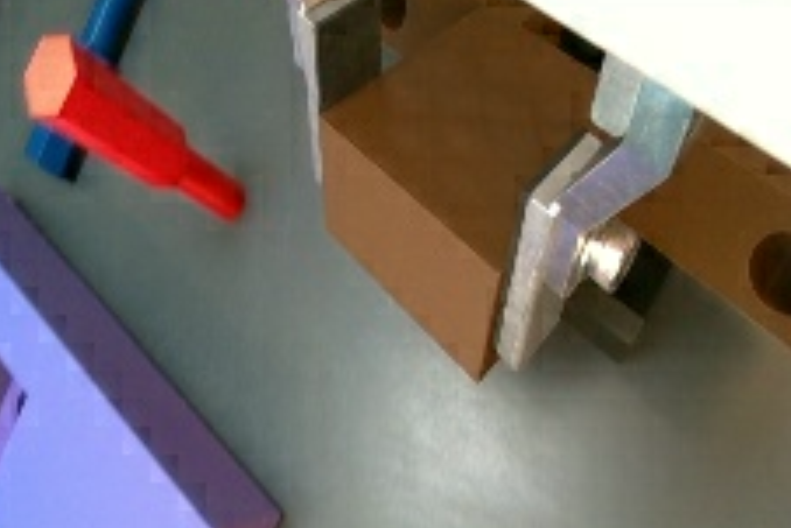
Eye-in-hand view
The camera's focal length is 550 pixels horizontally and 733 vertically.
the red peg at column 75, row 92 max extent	9.6 centimeters
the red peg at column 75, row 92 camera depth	17.3 centimeters
